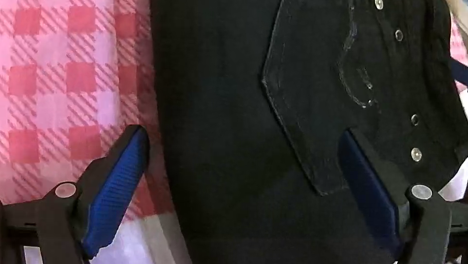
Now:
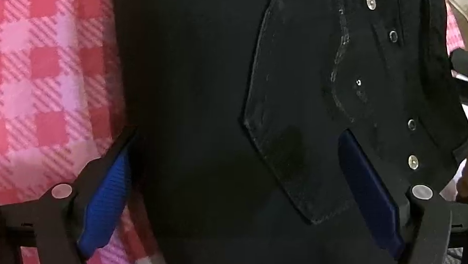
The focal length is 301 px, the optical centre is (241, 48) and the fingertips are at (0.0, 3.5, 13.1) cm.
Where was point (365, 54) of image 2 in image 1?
[371, 49]
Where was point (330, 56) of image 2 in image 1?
[340, 45]
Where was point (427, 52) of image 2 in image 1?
[430, 56]
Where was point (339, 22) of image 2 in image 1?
[349, 16]
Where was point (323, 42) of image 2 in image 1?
[334, 32]
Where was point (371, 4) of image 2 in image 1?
[379, 3]
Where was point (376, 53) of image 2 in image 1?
[381, 49]
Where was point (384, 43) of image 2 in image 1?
[390, 41]
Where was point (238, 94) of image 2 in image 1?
[257, 52]
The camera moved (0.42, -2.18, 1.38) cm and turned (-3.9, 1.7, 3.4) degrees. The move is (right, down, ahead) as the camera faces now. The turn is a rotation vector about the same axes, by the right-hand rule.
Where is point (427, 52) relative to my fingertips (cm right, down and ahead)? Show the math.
Same point in image 1: (430, 56)
Lens distortion: too large to triangulate
Estimated depth ≈ 20.2 cm
Right of the camera ≈ 14.5 cm
Down from the camera ≈ 0.3 cm
From the fingertips = (right, down, depth) − fingertips = (14.5, 0.3, 20.2) − (0.0, 3.5, 13.1) = (14.5, -3.2, 7.1) cm
If I closed now, would that point be between the fingertips? no
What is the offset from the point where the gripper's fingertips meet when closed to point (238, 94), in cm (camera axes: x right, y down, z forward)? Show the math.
Same point in image 1: (257, 52)
Lens distortion: small
With the camera's turn undone = (257, 52) rotated by (3.9, -1.7, -3.4) degrees = (248, 31)
Parallax in y = 31 − 94 = -63 px
Pixels from centre = 31 − 48 = -17 px
Depth = (focal length × move down − pixels from centre × move ahead) ÷ parallax = (301 × (-2.18) − (-17) × 1.38) ÷ (-63) = (-656.18 − (-23.46)) ÷ (-63) = -632.72 ÷ (-63) = 10.0 cm
Right of the camera = (x − centre x) × depth ÷ focal length = (238 − 241) × 10.0 ÷ 301 = -0.1 cm
Down from the camera = (y − centre y) × depth ÷ focal length = (94 − 48) × 10.0 ÷ 301 = 1.5 cm
From the fingertips = (right, down, depth) − fingertips = (-0.1, 1.5, 10.0) − (0.0, 3.5, 13.1) = (-0.1, -2.0, -3.1) cm
If I closed now, would that point be between the fingertips? no
